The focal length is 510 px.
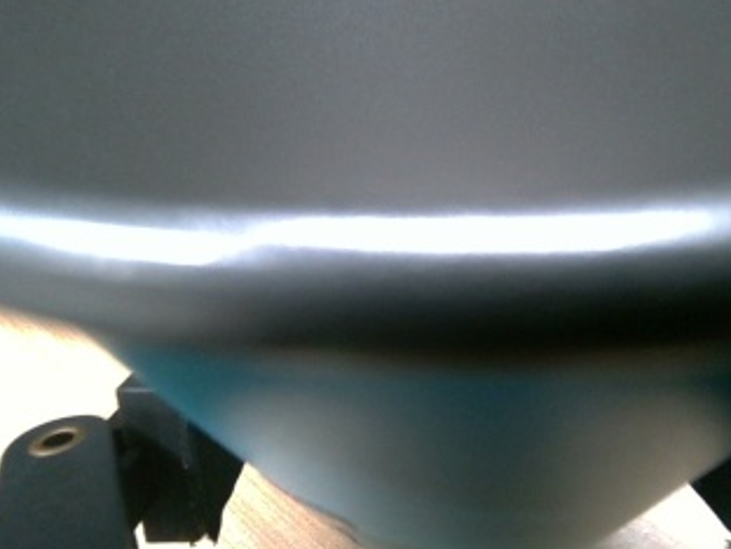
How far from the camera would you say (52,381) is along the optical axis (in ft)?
0.519

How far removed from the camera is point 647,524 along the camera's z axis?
109 mm

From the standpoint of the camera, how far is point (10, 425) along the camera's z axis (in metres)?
0.150

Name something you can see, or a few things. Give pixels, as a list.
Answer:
- cup (411, 442)

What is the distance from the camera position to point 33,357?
0.542 feet

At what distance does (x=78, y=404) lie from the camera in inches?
5.97
